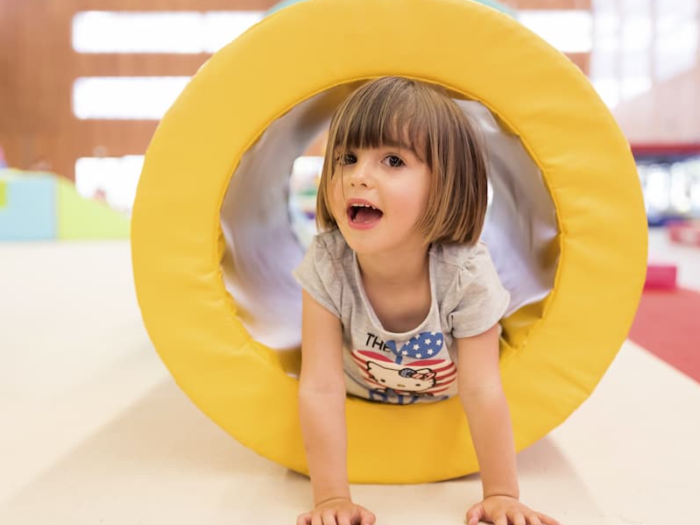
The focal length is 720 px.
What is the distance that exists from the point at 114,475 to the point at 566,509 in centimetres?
70

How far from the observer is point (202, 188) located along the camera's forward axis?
108cm

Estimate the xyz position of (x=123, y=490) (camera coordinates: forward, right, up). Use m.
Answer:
(1.10, -0.34, -0.35)

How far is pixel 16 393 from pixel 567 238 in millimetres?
1263

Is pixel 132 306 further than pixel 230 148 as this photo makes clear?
Yes

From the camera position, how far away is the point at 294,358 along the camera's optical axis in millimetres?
1244

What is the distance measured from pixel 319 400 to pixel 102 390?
2.72 feet

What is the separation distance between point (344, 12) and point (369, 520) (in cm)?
71

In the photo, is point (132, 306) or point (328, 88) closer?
point (328, 88)

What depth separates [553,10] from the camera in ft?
41.3

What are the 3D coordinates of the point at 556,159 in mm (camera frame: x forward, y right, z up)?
(1056, 305, 153)

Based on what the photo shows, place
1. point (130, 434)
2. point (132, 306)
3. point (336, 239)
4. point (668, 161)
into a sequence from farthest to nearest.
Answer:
point (668, 161), point (132, 306), point (130, 434), point (336, 239)

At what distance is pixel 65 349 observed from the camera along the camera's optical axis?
6.91 feet

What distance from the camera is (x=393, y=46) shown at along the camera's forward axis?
3.39ft

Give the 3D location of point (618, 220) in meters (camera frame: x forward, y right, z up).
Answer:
(1.06, 0.40, 0.06)

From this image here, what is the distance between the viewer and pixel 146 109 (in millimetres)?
13215

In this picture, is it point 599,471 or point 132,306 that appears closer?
point 599,471

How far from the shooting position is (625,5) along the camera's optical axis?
1064 centimetres

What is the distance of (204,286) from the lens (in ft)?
3.62

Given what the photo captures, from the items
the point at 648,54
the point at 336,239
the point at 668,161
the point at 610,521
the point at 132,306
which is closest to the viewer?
the point at 610,521

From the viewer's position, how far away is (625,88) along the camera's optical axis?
10927 mm

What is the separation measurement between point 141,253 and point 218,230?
4.7 inches

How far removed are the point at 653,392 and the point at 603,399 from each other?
13 cm
